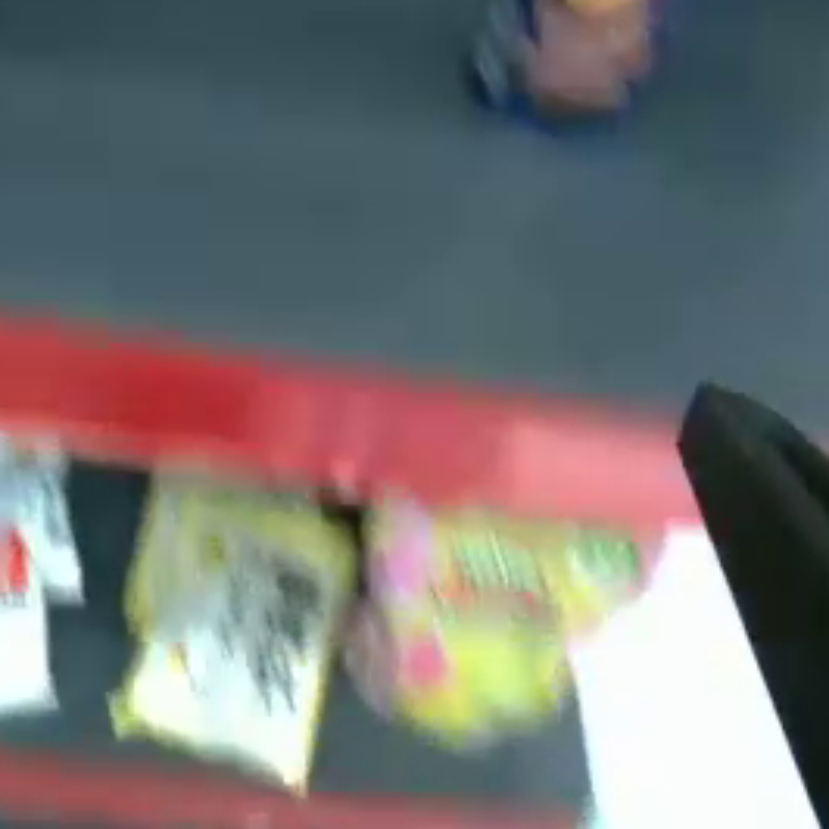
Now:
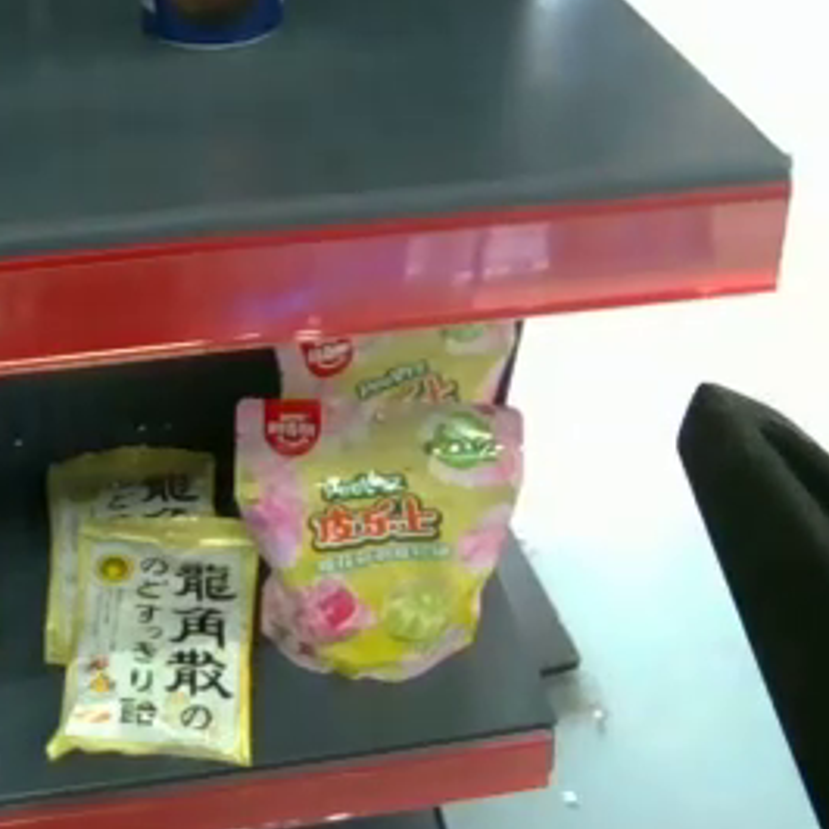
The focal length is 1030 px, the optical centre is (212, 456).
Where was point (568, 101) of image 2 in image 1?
out of view
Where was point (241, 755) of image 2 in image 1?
[295, 772]
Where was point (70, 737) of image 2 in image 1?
[137, 711]
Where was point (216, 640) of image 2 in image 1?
[295, 651]
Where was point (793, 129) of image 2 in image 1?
out of view
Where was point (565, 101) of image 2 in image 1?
out of view
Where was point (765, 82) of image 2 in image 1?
out of view
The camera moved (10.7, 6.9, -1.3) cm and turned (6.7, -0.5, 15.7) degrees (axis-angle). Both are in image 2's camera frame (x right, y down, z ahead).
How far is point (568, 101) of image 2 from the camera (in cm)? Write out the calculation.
In image 1: out of view, so can't triangulate
Estimated depth ~ 40.4 cm
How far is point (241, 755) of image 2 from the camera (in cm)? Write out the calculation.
In image 1: (295, 772)
Lens distortion: small
With the camera's turn undone = (295, 772) rotated by (-6.7, 0.5, -15.7) degrees = (411, 870)
Shift in x = 411 - 241 = 170 px
Pixels from centre = 411 - 212 = 199 px
Depth = (focal length * move right - pixels from centre * move ahead) / shift = (1030 * 10.7 - 199 * (-1.3)) / 170 = (11021 - (-258.7)) / 170 = 11279.7 / 170 = 66.4 cm
